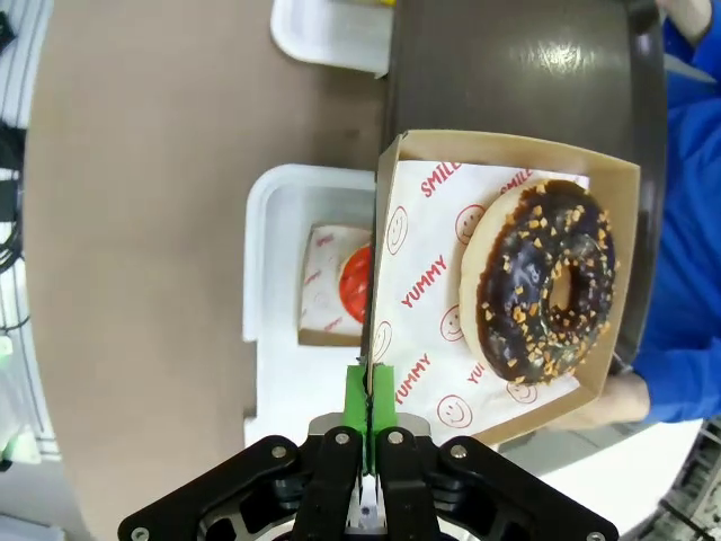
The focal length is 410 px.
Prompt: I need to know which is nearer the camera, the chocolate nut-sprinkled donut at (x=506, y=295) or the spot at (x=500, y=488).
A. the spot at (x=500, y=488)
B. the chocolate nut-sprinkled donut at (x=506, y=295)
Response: A

